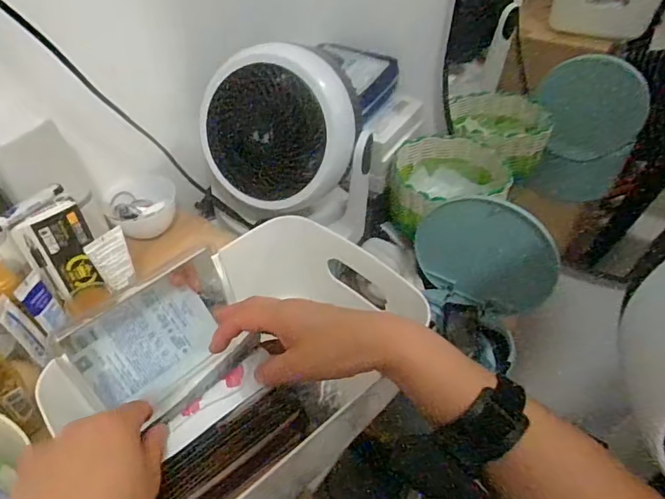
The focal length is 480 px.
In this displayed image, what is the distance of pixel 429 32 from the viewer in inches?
30.08

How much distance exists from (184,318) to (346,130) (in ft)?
0.964

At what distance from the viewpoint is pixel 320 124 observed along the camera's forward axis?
58.3 centimetres

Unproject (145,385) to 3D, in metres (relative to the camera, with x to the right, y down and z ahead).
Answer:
(-0.196, 0.142, 0.481)

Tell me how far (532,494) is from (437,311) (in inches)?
15.07

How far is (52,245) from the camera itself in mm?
475

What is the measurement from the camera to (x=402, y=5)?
2.524ft

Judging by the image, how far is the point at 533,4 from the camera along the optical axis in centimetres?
120.0

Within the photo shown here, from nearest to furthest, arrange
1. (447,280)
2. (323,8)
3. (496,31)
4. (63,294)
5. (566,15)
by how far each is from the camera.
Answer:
1. (63,294)
2. (447,280)
3. (323,8)
4. (496,31)
5. (566,15)

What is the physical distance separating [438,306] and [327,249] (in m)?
0.280

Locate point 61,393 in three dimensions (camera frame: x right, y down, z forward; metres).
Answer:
(-0.227, 0.120, 0.379)

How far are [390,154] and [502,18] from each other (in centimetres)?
36.0

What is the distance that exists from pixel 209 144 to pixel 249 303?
1.075 feet

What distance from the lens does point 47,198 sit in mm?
470

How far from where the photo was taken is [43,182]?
50.9 cm

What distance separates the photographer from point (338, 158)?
2.007 feet

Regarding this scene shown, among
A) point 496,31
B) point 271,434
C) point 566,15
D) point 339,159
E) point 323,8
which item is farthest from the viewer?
point 566,15

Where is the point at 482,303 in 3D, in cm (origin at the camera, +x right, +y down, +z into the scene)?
(21.0, 7.9, 70.0)

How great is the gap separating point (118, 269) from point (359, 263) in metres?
0.268

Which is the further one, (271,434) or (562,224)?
(562,224)

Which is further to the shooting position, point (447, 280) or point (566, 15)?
point (566, 15)

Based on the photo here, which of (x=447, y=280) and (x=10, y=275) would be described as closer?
(x=10, y=275)

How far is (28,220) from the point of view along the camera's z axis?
0.448 m
